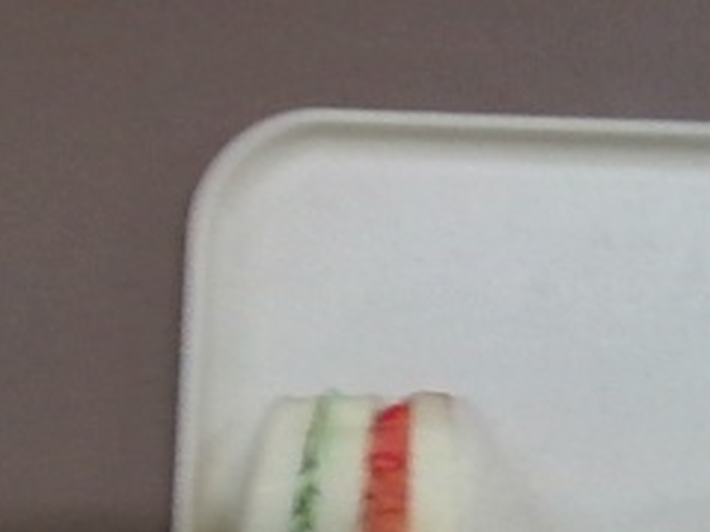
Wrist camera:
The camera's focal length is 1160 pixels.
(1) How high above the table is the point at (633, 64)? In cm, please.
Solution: Its height is 0.0 cm.
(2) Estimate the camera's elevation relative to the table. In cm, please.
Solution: The camera is at 31.3 cm.
